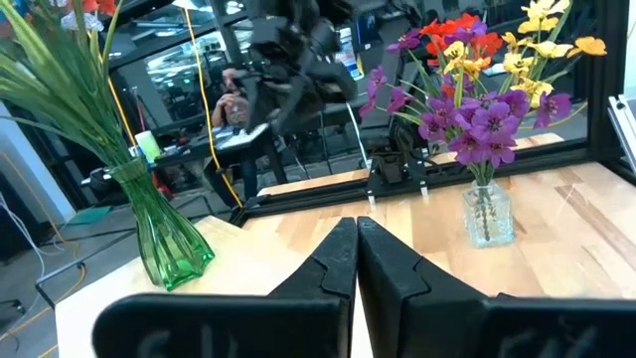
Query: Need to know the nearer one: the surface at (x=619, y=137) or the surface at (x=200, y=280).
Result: surface at (x=200, y=280)
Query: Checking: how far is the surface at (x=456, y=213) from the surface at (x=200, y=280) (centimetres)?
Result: 42.4
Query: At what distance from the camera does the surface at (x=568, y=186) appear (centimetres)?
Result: 52.3
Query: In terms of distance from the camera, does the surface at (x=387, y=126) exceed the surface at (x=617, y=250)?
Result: Yes.
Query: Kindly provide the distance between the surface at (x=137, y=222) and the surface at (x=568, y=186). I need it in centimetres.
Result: 62.4
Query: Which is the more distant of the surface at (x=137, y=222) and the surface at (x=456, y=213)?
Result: surface at (x=456, y=213)
